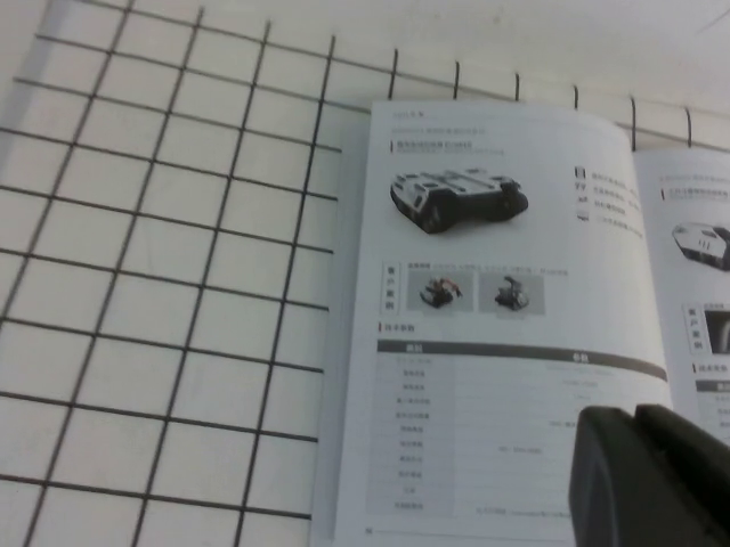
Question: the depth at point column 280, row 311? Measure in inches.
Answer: about 15.9 inches

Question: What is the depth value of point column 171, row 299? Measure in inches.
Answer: about 15.5 inches

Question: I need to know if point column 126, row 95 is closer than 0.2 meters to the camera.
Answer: no

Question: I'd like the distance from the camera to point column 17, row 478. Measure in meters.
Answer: about 0.336 meters

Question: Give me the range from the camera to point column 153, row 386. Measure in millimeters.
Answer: about 369 millimeters

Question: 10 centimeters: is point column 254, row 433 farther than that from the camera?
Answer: yes

